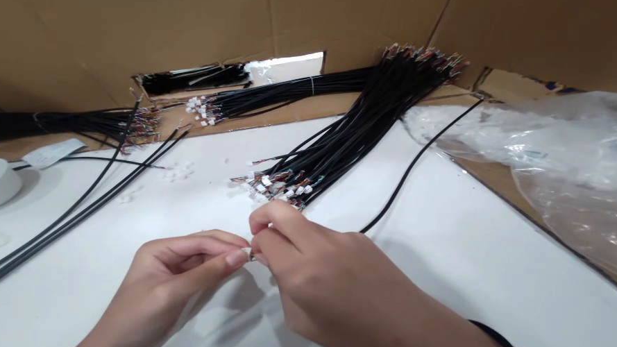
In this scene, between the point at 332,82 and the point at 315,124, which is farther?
the point at 332,82

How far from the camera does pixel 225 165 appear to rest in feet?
1.06

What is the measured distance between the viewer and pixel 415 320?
0.398 ft

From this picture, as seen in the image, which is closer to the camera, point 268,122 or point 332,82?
point 268,122

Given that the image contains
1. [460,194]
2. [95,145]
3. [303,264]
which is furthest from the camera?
[95,145]

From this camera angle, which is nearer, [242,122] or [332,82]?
[242,122]

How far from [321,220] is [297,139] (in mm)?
189

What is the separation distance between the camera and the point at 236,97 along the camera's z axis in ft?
1.33

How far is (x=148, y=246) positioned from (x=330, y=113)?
39.0 centimetres

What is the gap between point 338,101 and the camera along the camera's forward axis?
45.9 centimetres

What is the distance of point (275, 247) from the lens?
12.9 centimetres

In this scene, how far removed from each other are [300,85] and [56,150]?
0.48 metres

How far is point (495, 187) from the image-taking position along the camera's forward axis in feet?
1.02

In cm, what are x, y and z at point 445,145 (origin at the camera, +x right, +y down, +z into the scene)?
(19.0, -5.4, 34.8)

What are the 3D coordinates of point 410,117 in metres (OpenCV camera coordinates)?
(0.168, -0.125, 0.401)

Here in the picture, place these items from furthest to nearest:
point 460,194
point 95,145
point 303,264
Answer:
point 95,145 → point 460,194 → point 303,264

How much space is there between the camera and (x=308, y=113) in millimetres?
422

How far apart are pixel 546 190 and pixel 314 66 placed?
0.61 meters

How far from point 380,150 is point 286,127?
165 mm

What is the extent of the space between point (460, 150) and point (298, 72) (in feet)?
1.58

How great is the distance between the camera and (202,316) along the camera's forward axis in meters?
0.19

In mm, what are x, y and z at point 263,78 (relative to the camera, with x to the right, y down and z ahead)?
(-118, -333, 553)

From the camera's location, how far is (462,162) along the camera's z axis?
33.9 cm
